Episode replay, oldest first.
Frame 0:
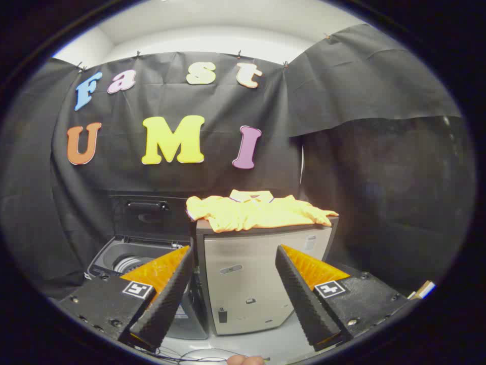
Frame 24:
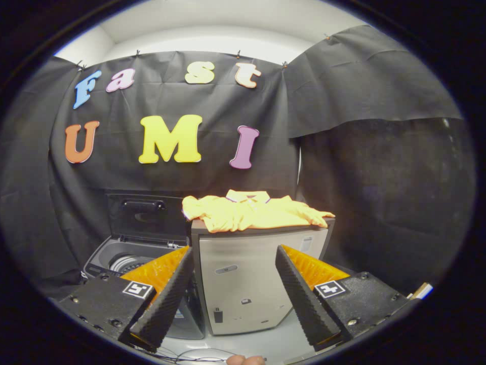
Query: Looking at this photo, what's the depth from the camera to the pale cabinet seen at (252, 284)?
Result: About 355 millimetres.
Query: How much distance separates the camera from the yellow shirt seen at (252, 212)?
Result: About 438 millimetres.
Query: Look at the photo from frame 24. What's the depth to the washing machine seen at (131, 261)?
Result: About 491 millimetres.
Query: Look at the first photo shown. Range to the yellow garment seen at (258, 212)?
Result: About 435 millimetres.
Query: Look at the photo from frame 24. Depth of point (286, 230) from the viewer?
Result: About 358 millimetres.
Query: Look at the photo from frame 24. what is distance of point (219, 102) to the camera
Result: About 841 millimetres.
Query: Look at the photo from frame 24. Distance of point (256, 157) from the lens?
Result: About 940 millimetres.
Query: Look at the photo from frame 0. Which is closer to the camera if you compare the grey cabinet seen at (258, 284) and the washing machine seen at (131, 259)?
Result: The grey cabinet.
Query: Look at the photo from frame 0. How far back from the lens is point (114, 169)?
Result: About 738 millimetres.
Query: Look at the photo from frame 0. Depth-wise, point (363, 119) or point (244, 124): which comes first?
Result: Point (363, 119).
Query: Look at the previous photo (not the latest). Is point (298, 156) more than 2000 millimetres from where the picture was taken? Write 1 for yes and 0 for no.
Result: 0
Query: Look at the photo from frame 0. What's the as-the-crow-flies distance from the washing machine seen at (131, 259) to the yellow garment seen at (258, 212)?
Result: About 594 millimetres.
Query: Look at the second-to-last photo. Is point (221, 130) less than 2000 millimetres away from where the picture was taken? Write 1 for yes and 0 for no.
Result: 1
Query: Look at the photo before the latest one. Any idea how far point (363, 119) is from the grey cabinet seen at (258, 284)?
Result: About 860 millimetres.
